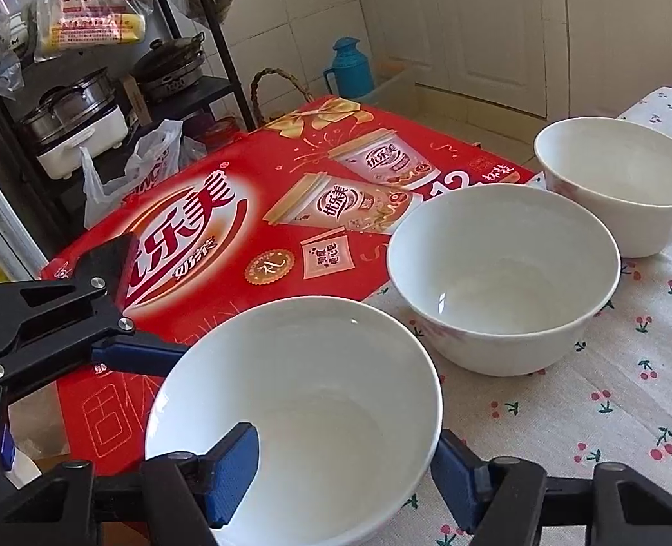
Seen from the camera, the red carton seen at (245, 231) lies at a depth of 417 mm.
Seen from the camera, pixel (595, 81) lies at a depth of 1088 mm.
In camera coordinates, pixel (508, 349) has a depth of 182 mm.
